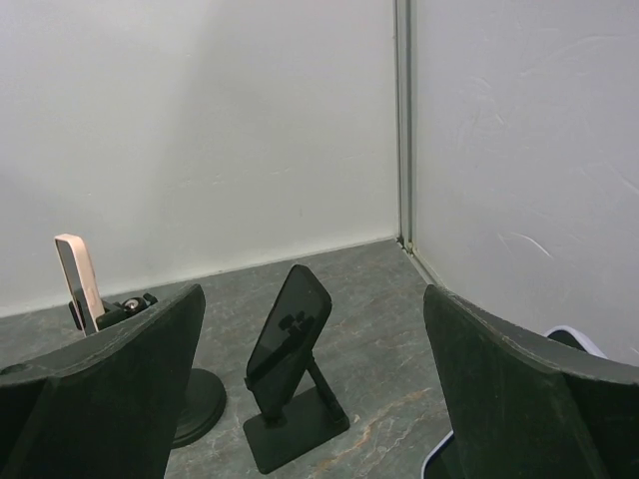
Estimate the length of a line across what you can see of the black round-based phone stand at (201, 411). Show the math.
Physical size ≈ 8.9 cm
Edge pixels: (194, 441), (211, 373)
Size in the image = √((211 - 194)² + (441 - 373)²) = 70 px
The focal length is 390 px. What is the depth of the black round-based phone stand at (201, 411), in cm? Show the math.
Distance from the camera = focal length · physical size / size in the image = 390 · 8.9 / 70 = 49.6 cm
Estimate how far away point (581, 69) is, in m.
0.339
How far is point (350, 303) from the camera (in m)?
0.648
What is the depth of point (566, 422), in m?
0.066
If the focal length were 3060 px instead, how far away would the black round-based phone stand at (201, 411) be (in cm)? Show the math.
Distance from the camera = focal length · physical size / size in the image = 3060 · 8.9 / 70 = 389.1 cm
